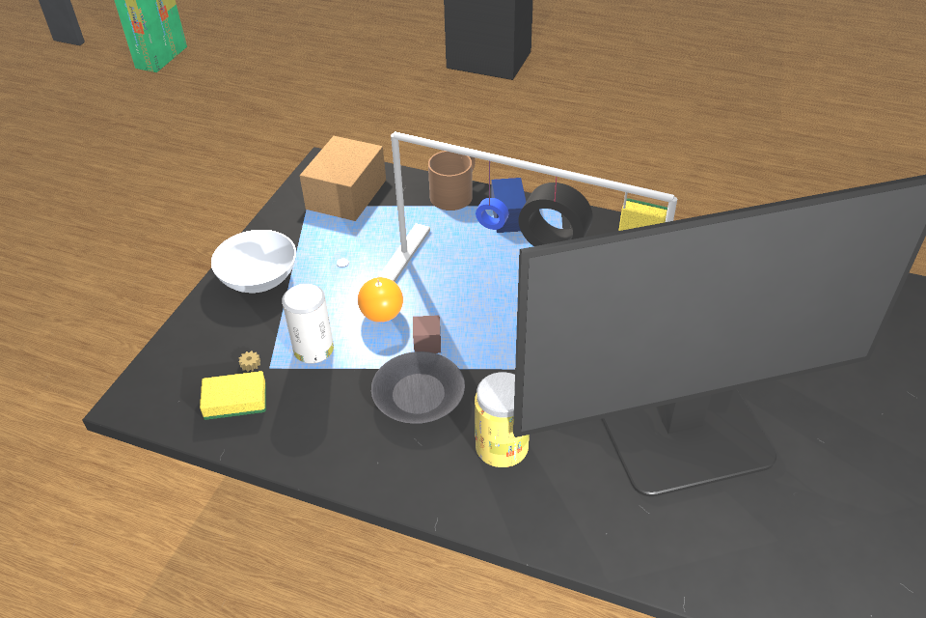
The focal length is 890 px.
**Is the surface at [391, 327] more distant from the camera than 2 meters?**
No.

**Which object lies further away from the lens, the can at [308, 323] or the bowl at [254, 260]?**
The bowl.

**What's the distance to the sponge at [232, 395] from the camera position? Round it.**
1.4 meters.

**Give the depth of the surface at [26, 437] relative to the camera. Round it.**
2.1 meters.

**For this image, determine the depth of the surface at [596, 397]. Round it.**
1.2 meters.

